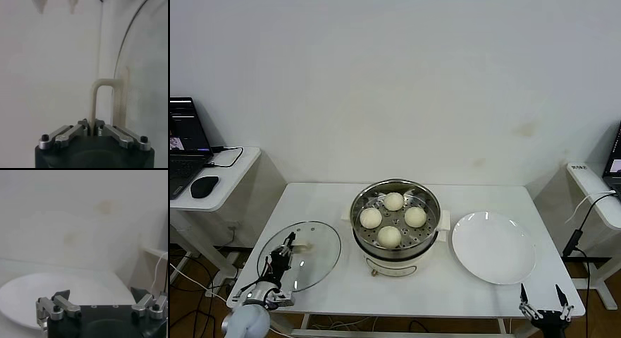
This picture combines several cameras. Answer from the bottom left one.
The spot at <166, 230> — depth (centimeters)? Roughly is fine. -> about 80 centimeters
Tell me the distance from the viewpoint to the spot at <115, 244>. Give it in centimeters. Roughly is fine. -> about 79 centimeters
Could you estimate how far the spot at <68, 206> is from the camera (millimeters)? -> about 735 millimeters
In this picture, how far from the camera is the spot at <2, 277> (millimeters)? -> about 547 millimeters
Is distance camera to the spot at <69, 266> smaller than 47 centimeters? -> no
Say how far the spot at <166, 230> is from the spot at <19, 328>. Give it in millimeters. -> about 814 millimeters
